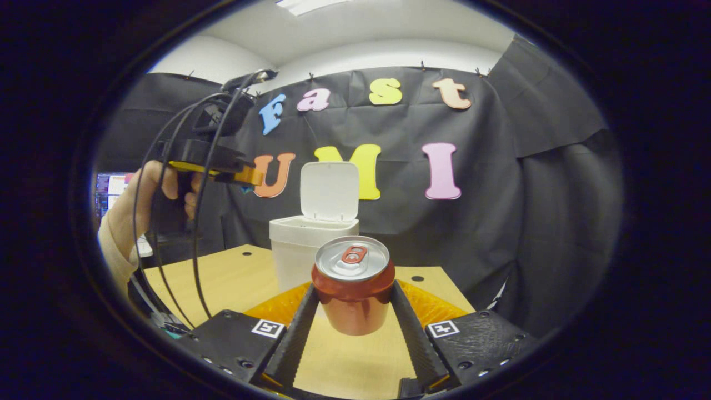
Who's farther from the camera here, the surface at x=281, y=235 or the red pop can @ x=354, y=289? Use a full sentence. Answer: Between the surface at x=281, y=235 and the red pop can @ x=354, y=289, the object deeper in the scene is the surface at x=281, y=235.
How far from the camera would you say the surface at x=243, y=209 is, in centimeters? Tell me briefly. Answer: The surface at x=243, y=209 sits 96.6 cm from the camera.
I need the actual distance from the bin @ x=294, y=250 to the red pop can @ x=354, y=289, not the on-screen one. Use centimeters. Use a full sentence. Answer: Going straight from the bin @ x=294, y=250 to the red pop can @ x=354, y=289 covers 29.8 cm.
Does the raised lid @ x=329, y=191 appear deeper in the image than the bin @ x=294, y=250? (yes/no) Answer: yes
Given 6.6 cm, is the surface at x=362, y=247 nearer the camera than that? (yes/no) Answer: no
